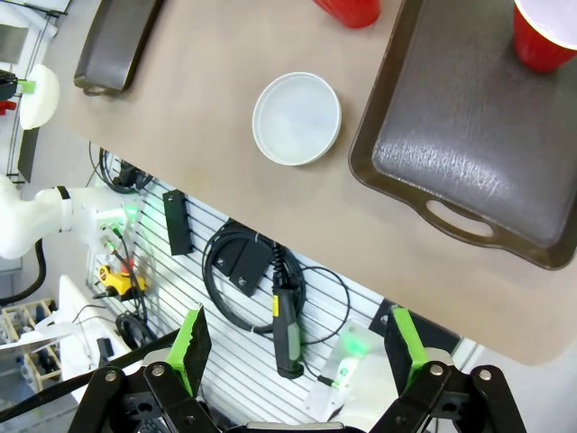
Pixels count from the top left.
Q1. Which sits closer to the camera, the point at (482, 299) or the point at (74, 41), in this frame?
A1. The point at (482, 299).

Q2. Relative to the camera, is the point at (421, 197) nearer than the loose bowl at (297, 118)? Write 1 for yes and 0 for no.
A2. 1

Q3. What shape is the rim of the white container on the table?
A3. The rim of the white container is round.

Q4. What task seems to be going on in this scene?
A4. A robot seems to be getting ready to handle the tableware and trays on a table.

Q5. Is the separation between the point at (67, 237) and the camera under 1600 mm? Write 1 for yes and 0 for no.
A5. 0

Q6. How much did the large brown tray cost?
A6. Can't tell from the photo.

